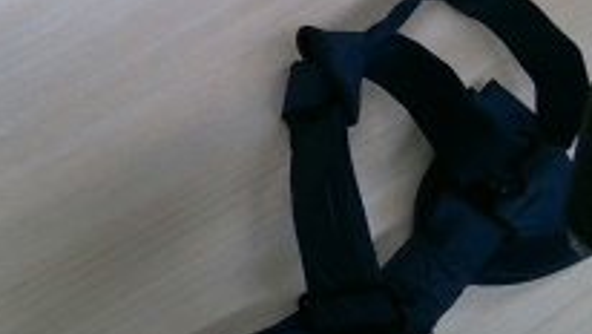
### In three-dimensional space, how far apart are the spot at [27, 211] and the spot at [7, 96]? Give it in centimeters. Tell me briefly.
The straight-line distance between the spot at [27, 211] and the spot at [7, 96] is 2.9 centimeters.

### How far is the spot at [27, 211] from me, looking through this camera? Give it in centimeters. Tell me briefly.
In this image, the depth of the spot at [27, 211] is roughly 14.5 centimeters.

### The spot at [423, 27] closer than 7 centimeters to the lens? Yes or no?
no

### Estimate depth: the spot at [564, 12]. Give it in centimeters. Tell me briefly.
The camera sees the spot at [564, 12] at a depth of 19.7 centimeters.

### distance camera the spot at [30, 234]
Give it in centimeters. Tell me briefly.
The camera is separated from the spot at [30, 234] by 14.5 centimeters.

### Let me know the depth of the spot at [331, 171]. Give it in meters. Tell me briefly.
The estimated depth of the spot at [331, 171] from the camera is 0.154 meters.

